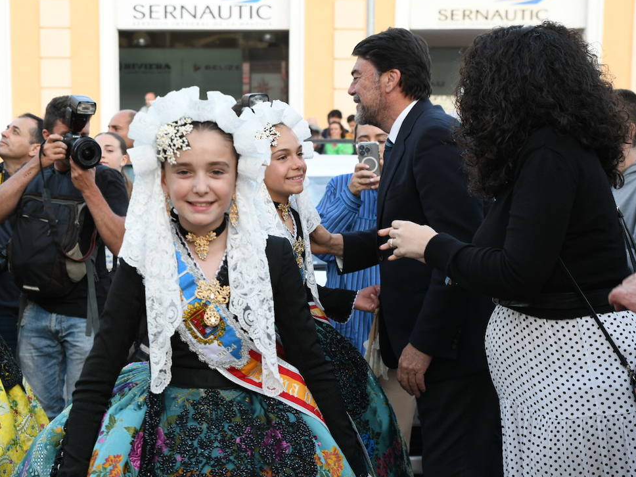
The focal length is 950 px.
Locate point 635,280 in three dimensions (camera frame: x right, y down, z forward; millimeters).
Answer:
(693, 91, 2103)

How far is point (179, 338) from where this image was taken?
104 inches

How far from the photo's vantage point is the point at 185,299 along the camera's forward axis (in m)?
2.62

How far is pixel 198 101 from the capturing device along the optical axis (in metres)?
2.65

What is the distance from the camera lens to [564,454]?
2.59 meters

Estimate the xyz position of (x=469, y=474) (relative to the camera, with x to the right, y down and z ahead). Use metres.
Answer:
(0.54, 0.83, 3.37)

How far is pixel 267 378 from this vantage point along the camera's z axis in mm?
2605

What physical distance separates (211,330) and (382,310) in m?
1.20

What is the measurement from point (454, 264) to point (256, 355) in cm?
62

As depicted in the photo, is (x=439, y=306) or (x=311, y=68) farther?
(x=311, y=68)

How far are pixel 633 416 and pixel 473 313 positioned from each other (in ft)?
2.90

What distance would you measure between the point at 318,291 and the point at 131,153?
57.7 inches

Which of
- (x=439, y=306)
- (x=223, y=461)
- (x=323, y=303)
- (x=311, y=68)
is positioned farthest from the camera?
(x=311, y=68)

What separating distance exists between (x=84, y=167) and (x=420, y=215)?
1.63 meters

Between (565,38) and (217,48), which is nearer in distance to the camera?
(565,38)

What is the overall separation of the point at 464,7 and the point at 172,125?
50.3ft

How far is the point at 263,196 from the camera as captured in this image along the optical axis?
2869 millimetres

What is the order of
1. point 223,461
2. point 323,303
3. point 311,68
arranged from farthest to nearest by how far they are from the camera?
point 311,68 > point 323,303 > point 223,461

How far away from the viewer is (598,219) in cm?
262

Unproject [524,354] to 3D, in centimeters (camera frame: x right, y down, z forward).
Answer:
(58, 33, 268)

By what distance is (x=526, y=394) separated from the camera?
2677 mm

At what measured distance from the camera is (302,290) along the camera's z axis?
276 cm

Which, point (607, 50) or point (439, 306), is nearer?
point (439, 306)
